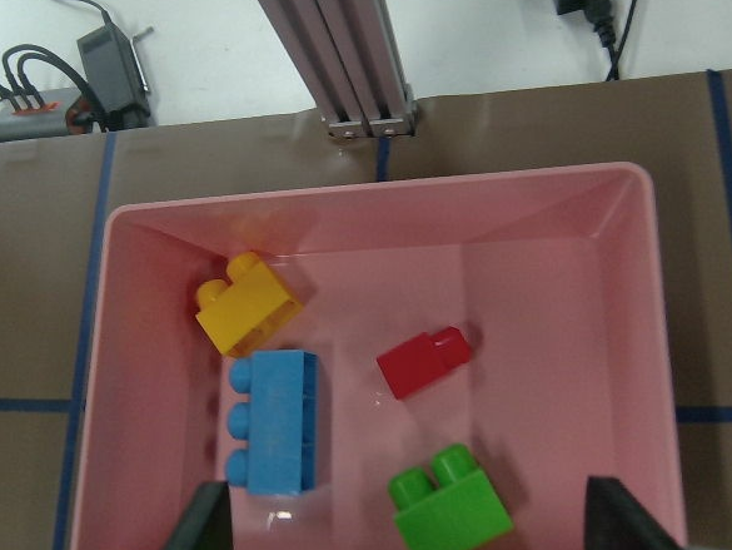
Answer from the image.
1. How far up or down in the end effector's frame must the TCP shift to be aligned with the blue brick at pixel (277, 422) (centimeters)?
Down by 6.1 centimeters
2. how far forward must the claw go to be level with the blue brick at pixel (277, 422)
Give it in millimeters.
Approx. 222 millimeters
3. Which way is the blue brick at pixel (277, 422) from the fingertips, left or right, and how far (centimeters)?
Left by 6.9 centimeters
